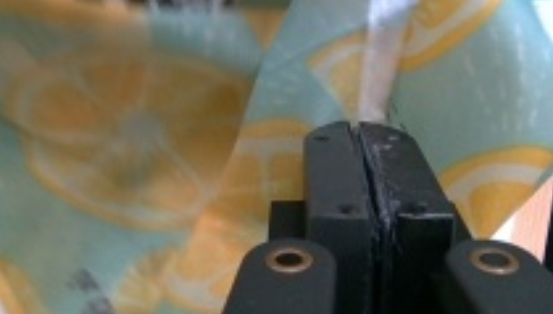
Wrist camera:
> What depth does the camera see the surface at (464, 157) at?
123 millimeters.
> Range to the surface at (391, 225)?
83 millimeters.
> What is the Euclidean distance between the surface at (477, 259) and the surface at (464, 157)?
53 millimeters.
